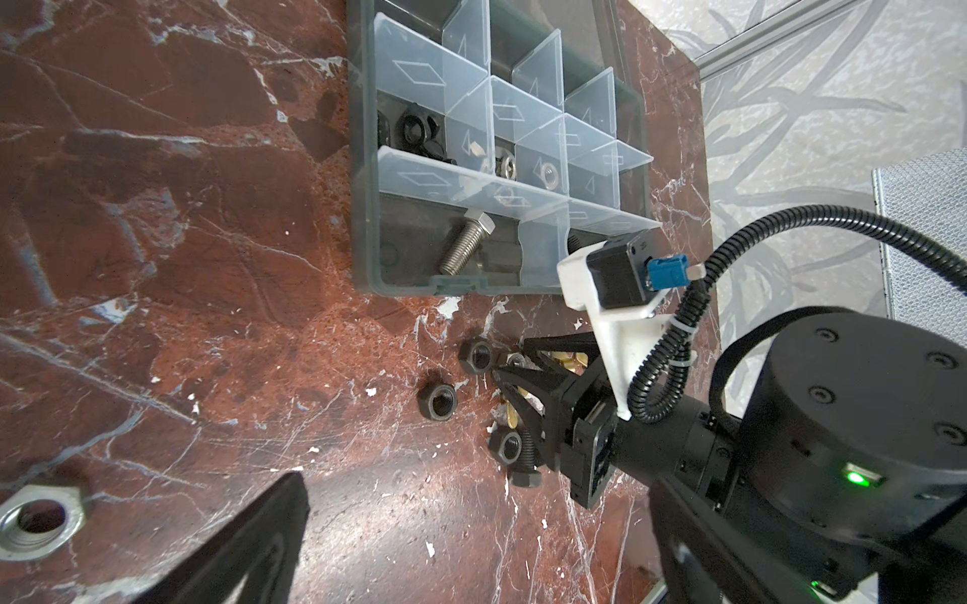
<question>Which way, right or left in the image, would the hex nut at (438,397) be shoved if the black screw at (821,393) were pushed straight into it?</question>
<answer>Left</answer>
<question>Where, right or left, would the black screw at (821,393) be in a left-right mirrored copy of the picture?</question>
<answer>Left</answer>
<question>If pixels are streamed from the bottom row upward, does the silver screw at (478,227) arrive after the black screw at (821,393)?</question>
<answer>Yes</answer>
